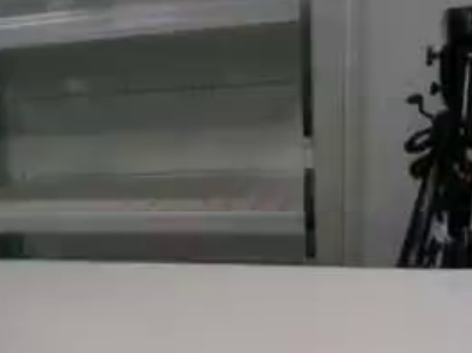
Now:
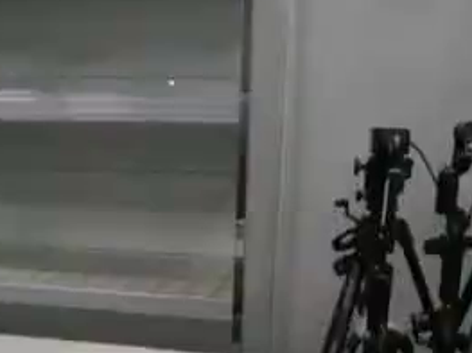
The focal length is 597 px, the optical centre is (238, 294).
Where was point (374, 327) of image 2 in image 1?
[455, 231]
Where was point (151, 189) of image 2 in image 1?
[211, 104]
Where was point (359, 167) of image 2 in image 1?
[433, 56]
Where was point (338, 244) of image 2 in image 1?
[412, 145]
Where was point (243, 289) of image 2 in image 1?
[313, 201]
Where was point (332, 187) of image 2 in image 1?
[403, 82]
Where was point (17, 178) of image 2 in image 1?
[74, 106]
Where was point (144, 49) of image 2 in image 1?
out of view
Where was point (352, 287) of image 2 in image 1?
[430, 190]
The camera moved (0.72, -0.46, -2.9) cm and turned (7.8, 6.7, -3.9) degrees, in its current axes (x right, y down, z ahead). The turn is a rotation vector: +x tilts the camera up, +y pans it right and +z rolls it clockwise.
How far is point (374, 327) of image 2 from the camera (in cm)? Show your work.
Same point in image 1: (455, 231)
Lens distortion: small
Corrected for the turn = (455, 231) rotated by (-7.8, -6.7, 3.9) degrees = (379, 325)
Parallax in x = 379 - 374 = 5 px, too small to triangulate
Depth by eye ≈ 110.0 cm
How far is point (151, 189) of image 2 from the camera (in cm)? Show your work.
Same point in image 1: (211, 104)
Lens distortion: small
Corrected for the turn = (211, 104) rotated by (-7.8, -6.7, 3.9) degrees = (152, 185)
Parallax in y = 185 - 189 = -4 px, too small to triangulate
Depth by eye ≈ 147.5 cm
